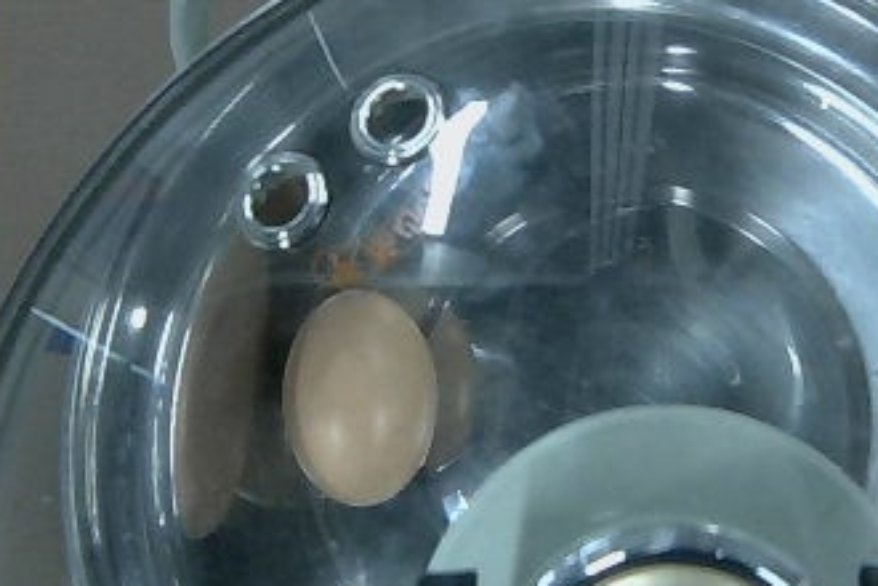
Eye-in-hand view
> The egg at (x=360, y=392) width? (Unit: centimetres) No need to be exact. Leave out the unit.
4
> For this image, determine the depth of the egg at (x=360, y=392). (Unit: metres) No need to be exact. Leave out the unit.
0.29
